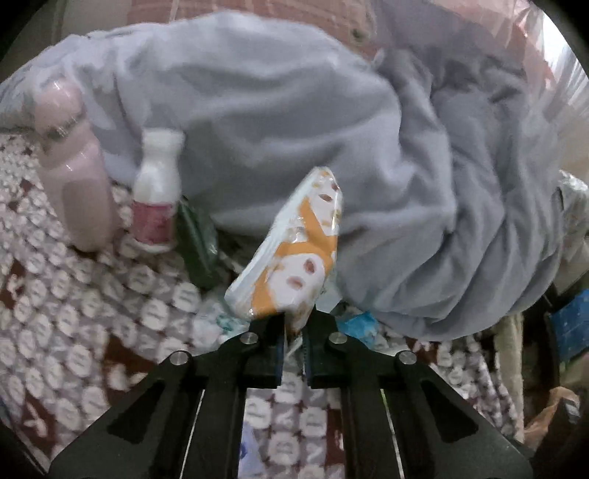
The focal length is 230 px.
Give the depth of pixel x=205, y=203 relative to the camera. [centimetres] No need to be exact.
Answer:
20 centimeters
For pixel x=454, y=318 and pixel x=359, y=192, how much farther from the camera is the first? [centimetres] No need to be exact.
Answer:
6 centimeters
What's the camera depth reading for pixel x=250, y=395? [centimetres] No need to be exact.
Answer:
15 centimeters
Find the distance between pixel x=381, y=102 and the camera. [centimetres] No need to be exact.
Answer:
14 centimeters
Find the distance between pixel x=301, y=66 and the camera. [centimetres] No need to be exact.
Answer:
13 centimeters
